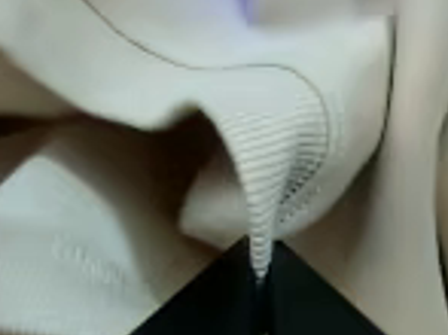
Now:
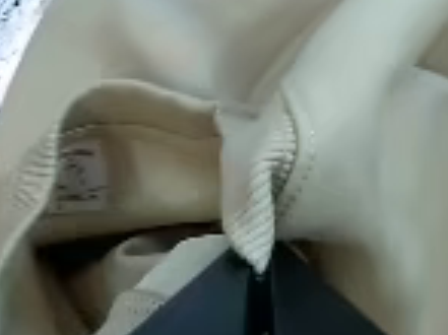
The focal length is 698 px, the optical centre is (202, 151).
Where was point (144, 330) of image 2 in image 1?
on the gripper
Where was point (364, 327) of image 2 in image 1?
on the gripper
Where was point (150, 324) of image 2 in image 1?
on the gripper
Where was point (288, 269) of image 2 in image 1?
on the gripper
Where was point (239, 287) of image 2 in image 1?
on the gripper
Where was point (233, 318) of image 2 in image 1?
on the gripper
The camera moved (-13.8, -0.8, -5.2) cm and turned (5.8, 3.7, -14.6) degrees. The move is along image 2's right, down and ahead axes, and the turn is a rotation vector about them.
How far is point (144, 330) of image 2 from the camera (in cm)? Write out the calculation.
In image 1: it moves with the camera, so can't triangulate
Estimated depth ≈ 11.4 cm
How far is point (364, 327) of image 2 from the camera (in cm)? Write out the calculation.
In image 1: it moves with the camera, so can't triangulate
Estimated depth ≈ 11.6 cm
